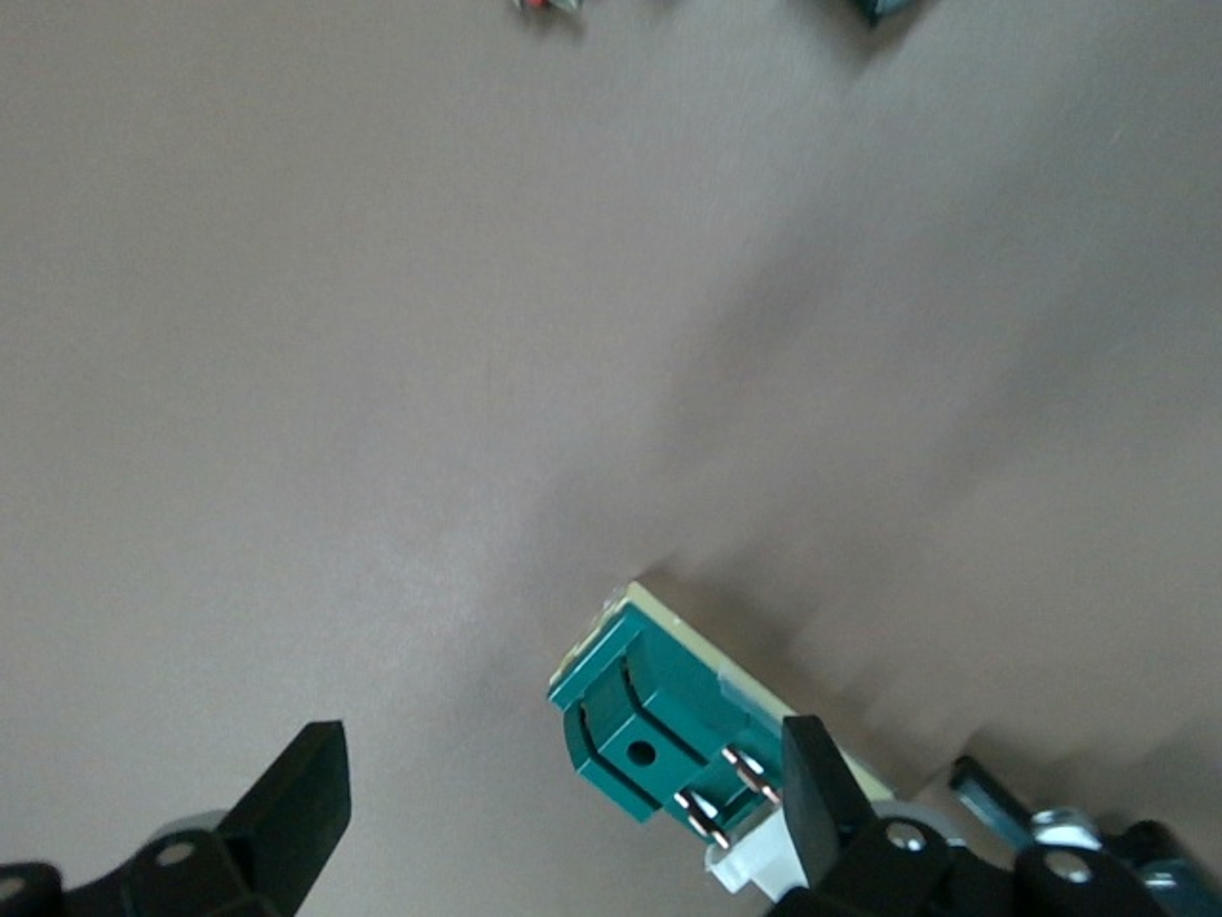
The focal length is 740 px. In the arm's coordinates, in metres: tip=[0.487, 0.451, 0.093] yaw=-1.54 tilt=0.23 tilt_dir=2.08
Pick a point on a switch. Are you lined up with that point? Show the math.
Switch: at (640, 717)
Going straight down, the gripper lands at: (634, 583)
Gap right in the picture ≈ 0.008 m
Gap up in the picture ≈ -0.025 m
Picture right, in the arm's axes = (cos(yaw), sin(yaw)) = (cos(-1.54), sin(-1.54)) = (0.031, -1.000)
Picture up, in the arm's axes = (-sin(yaw), cos(yaw)) = (1.000, 0.031)
Move = gap right · picture right + gap up · picture up = 0.008 · (0.031, -1.000) + (-0.025) · (1.000, 0.031) = (-0.025, -0.009) m
New position = tip + move = (0.487, 0.451) + (-0.025, -0.009) = (0.462, 0.442) m
Distance to move = √((-0.025)² + (-0.009)²) = 0.027 m
Lined up (within 0.02 m)? 0.027 ≥ 0.02, so no
